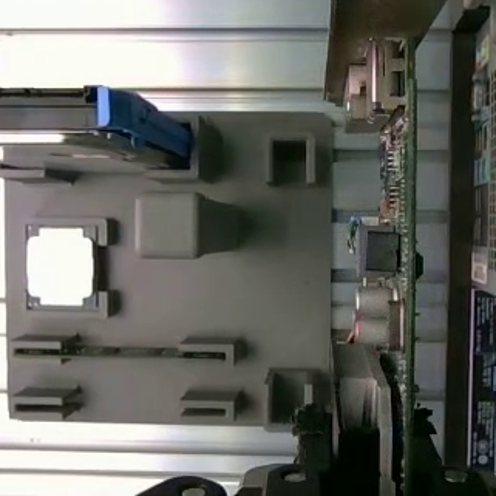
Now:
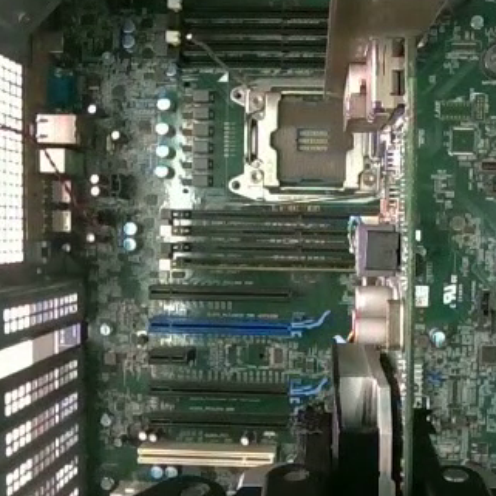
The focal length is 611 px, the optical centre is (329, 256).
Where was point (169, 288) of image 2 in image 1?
out of view
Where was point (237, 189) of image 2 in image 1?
out of view
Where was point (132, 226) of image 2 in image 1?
out of view
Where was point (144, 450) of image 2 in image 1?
out of view
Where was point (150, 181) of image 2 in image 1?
out of view
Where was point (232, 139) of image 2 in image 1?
out of view
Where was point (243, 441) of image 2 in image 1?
out of view
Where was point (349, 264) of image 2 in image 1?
out of view
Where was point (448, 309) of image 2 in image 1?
out of view
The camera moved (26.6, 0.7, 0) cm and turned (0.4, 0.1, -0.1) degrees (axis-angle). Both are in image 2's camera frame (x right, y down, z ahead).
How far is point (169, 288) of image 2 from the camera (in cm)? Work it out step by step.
In image 1: out of view, so can't triangulate
Depth: about 38.0 cm
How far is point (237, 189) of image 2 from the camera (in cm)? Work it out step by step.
In image 1: out of view, so can't triangulate
Depth: about 37.8 cm
